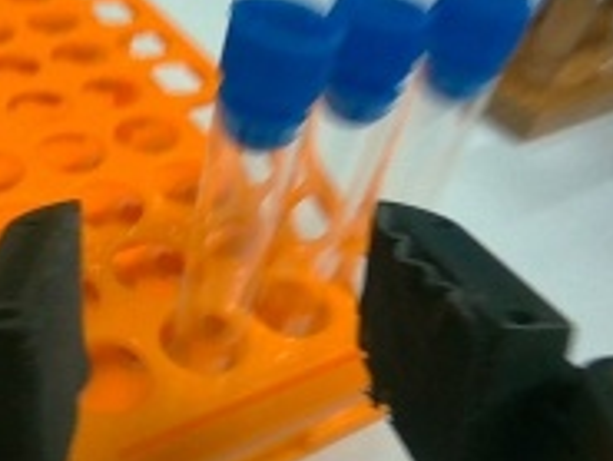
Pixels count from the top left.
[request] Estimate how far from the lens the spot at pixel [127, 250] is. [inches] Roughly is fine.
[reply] 6
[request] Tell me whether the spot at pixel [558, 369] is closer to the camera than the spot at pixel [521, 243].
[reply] Yep
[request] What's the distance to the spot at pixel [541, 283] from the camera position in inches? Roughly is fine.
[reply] 10
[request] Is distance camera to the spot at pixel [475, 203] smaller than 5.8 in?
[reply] Nope
